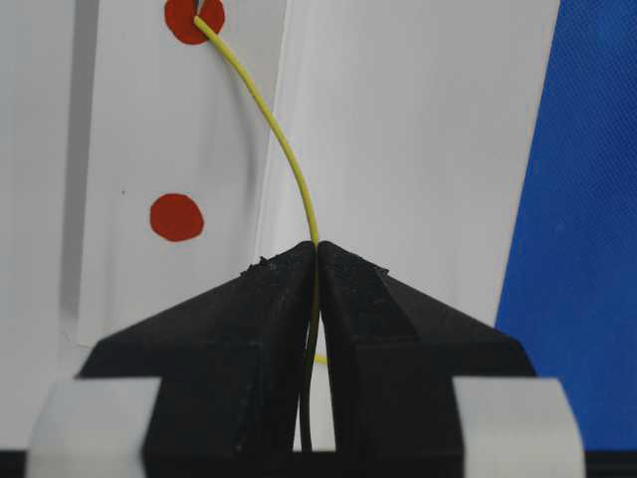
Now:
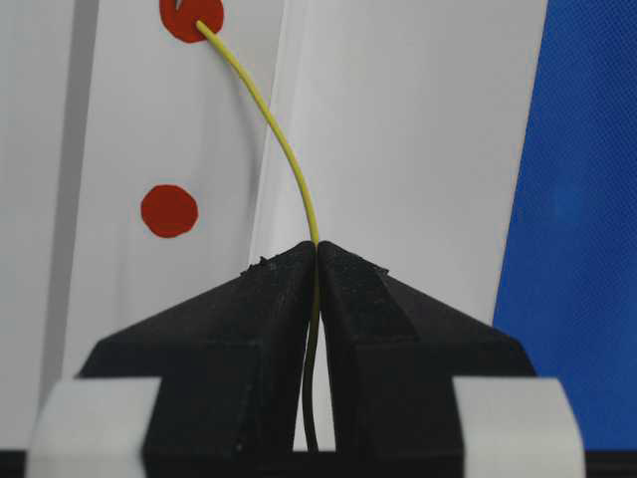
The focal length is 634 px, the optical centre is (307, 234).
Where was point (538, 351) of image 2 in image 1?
[572, 184]
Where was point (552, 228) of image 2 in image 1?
[591, 53]
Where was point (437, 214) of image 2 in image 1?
[472, 34]
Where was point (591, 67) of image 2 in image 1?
out of view
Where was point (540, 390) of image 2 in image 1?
on the gripper
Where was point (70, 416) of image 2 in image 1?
on the gripper
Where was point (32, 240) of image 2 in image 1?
[51, 60]
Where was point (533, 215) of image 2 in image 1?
[572, 39]
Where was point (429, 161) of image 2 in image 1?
out of view
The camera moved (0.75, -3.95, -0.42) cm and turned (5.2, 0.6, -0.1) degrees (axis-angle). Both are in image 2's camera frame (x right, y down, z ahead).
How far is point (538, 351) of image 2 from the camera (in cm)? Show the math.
In image 1: (572, 184)
Lens distortion: small
Without the rotation = (572, 184) rotated by (-5.2, -0.6, 0.1) degrees = (563, 242)
Shift in y = 242 - 351 = -109 px
Pixels from centre = 242 - 234 = 8 px
Depth = (focal length * move down - pixels from centre * move ahead) / shift = (634 * (-3.95) - 8 * (-0.42)) / (-109) = (-2504.3 - (-3.36)) / (-109) = -2500.94 / (-109) = 22.9 cm
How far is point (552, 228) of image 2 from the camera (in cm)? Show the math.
In image 1: (591, 53)
Lens distortion: small
Without the rotation = (591, 53) rotated by (-5.2, -0.6, 0.1) degrees = (577, 115)
Shift in y = 115 - 228 = -113 px
Pixels from centre = 115 - 234 = -119 px
Depth = (focal length * move down - pixels from centre * move ahead) / shift = (634 * (-3.95) - (-119) * (-0.42)) / (-113) = (-2504.3 - 49.98) / (-113) = -2554.28 / (-113) = 22.6 cm
